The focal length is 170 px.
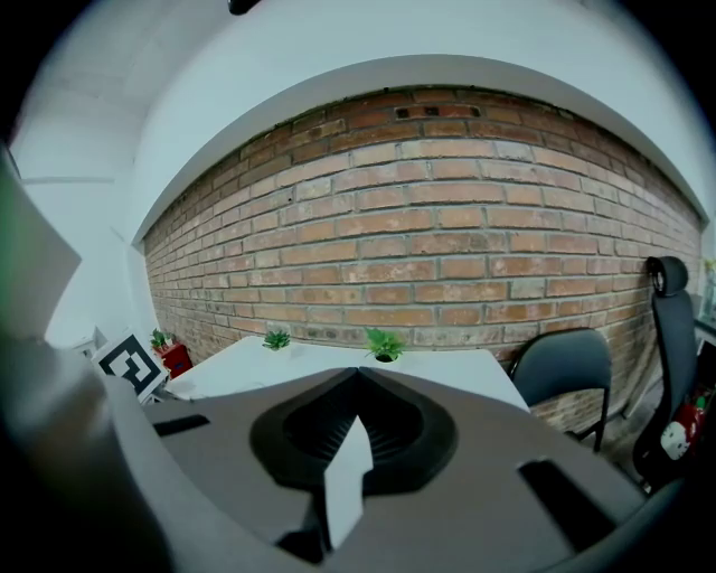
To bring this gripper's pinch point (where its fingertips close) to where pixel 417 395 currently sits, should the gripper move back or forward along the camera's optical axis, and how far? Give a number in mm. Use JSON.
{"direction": "back", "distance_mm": 36}

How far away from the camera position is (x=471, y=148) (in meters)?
0.289

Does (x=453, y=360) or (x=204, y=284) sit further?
(x=204, y=284)

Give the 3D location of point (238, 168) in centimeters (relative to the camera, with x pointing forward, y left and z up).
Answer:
(45.7, 42.9, 41.5)

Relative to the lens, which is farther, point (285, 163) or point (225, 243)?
point (225, 243)

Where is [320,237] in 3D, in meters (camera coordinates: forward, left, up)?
(0.428, 0.100, 0.122)

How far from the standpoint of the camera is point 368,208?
1.257 ft

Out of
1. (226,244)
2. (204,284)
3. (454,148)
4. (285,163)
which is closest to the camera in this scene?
(454,148)

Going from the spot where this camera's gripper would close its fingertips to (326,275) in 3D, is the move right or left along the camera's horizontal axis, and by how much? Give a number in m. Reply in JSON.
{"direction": "left", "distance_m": 0.080}

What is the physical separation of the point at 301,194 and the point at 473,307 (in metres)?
0.534

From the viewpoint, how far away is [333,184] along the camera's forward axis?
39.2 centimetres

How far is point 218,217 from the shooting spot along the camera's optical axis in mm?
520

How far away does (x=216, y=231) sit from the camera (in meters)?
0.537

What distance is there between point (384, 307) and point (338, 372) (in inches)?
12.83

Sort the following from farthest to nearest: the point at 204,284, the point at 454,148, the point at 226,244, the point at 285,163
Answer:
1. the point at 204,284
2. the point at 226,244
3. the point at 285,163
4. the point at 454,148

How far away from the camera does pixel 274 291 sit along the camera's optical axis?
1.643 ft

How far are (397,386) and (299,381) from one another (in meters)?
0.056

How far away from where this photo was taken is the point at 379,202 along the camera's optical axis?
37.4 cm

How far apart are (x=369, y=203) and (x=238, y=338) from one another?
0.715m

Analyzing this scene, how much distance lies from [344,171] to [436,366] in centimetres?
52.1

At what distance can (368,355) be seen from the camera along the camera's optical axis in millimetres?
423

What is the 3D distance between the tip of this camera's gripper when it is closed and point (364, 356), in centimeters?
34.4

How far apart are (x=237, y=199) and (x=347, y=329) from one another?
0.578 m

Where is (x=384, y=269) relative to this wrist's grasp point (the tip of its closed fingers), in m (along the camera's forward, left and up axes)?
(0.293, -0.069, 0.089)

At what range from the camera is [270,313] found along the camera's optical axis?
524 millimetres

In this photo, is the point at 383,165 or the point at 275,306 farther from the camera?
the point at 275,306

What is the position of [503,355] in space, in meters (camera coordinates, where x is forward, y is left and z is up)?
(0.352, -0.393, -0.193)
